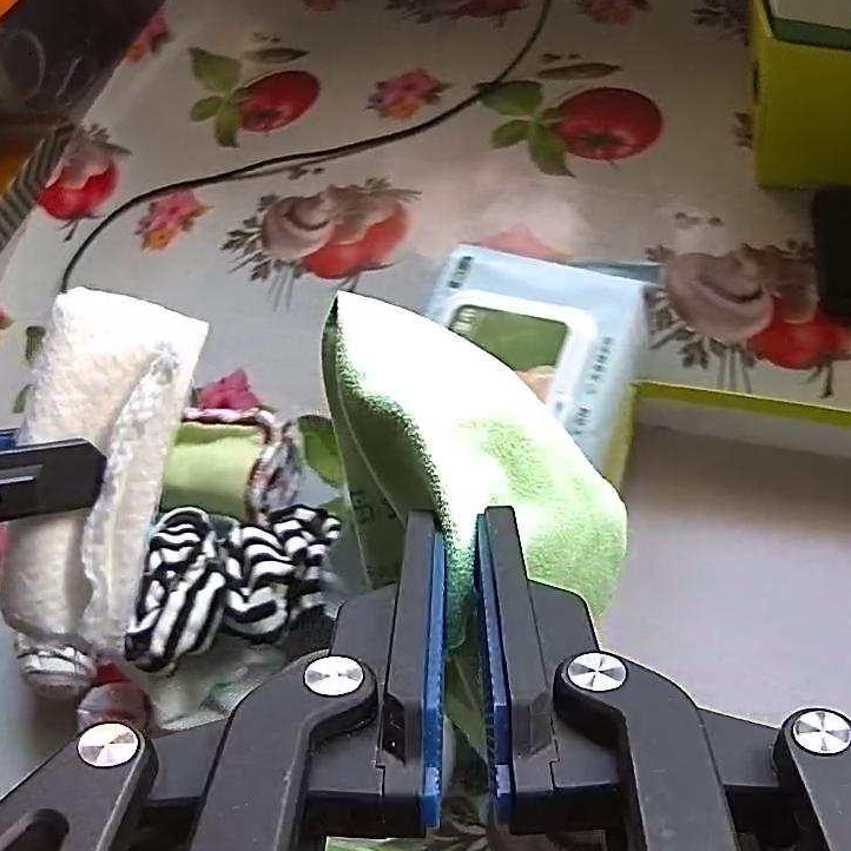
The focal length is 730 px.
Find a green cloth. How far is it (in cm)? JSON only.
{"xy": [435, 427], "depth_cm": 12.6}
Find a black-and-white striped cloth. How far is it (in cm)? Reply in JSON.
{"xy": [245, 581], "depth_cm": 25.3}
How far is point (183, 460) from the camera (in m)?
0.31
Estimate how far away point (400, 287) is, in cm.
38.6
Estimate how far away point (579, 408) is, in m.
0.26
